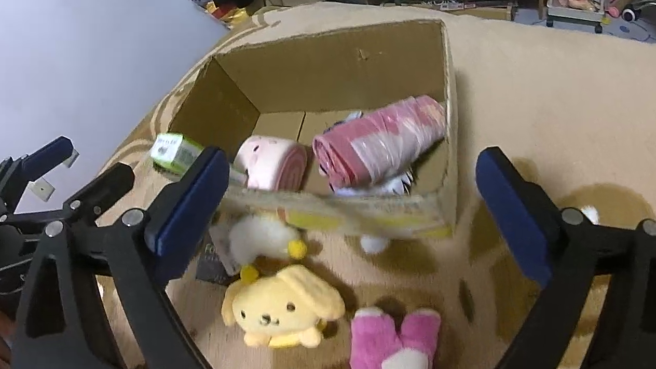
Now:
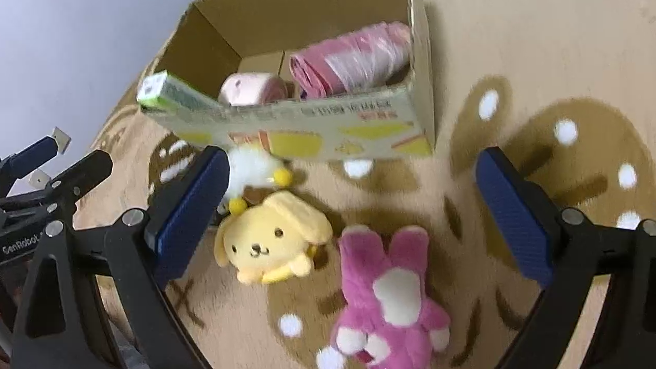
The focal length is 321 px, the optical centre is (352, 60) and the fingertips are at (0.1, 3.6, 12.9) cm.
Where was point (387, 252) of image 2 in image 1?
[398, 333]
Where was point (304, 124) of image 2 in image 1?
[326, 209]
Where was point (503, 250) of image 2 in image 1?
[511, 329]
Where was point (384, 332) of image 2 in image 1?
out of view
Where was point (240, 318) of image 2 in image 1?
out of view
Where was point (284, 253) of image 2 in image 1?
[294, 325]
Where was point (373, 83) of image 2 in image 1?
[399, 168]
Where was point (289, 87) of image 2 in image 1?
[309, 152]
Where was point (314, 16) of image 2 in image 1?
[339, 83]
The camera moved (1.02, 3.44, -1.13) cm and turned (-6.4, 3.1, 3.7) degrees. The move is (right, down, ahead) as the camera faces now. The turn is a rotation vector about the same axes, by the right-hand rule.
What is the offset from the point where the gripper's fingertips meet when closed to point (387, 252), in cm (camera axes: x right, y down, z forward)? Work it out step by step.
In image 1: (398, 333)
Lens distortion: too large to triangulate
Depth by eye: about 20.9 cm
Right of the camera: about 2.6 cm
Down from the camera: about 14.4 cm
From the fingertips = (right, down, depth) - fingertips = (2.6, 14.4, 20.9) - (0.1, 3.6, 12.9) = (2.5, 10.8, 8.0) cm
Would closing now pinch that exact spot? no
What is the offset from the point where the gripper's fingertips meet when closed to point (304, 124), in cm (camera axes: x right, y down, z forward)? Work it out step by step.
In image 1: (326, 209)
Lens distortion: too large to triangulate
Depth by eye: about 21.2 cm
Right of the camera = (x - centre x) * depth / focal length = (304 - 352) * 21.2 / 321 = -3.2 cm
Down from the camera = (y - centre y) * depth / focal length = (124 - 60) * 21.2 / 321 = 4.2 cm
From the fingertips = (right, down, depth) - fingertips = (-3.2, 4.2, 21.2) - (0.1, 3.6, 12.9) = (-3.3, 0.6, 8.3) cm
Would closing now pinch that exact spot? no
